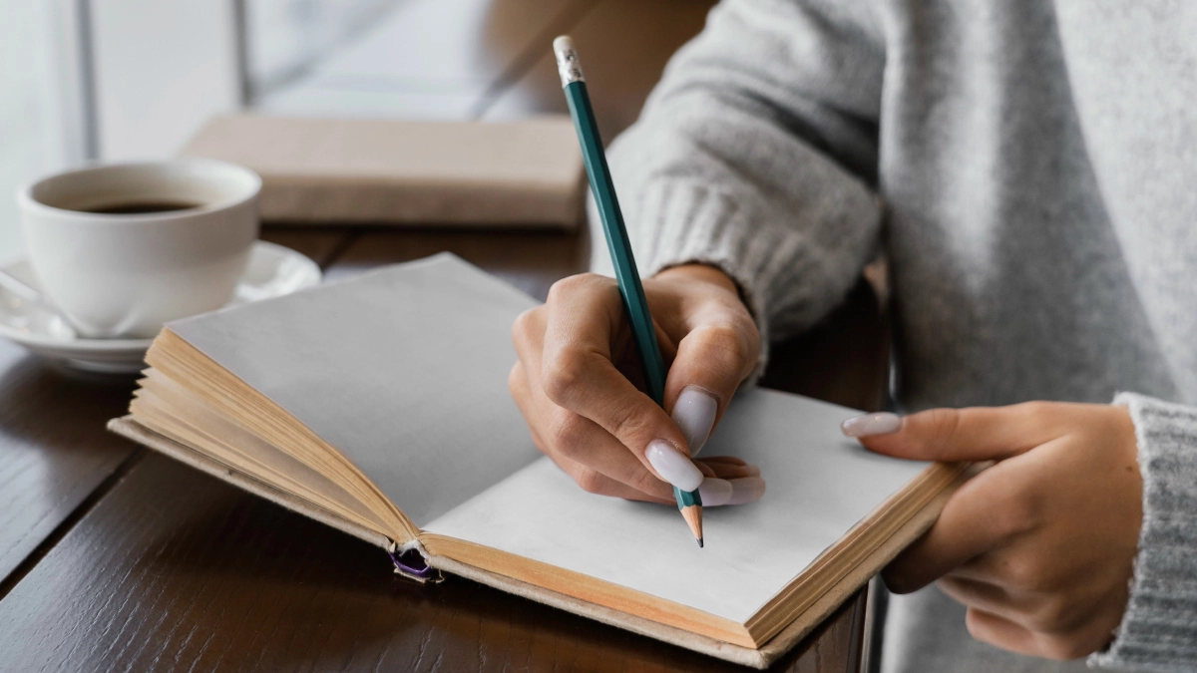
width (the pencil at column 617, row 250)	6mm
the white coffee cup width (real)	95mm
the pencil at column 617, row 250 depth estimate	482mm
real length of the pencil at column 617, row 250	175mm
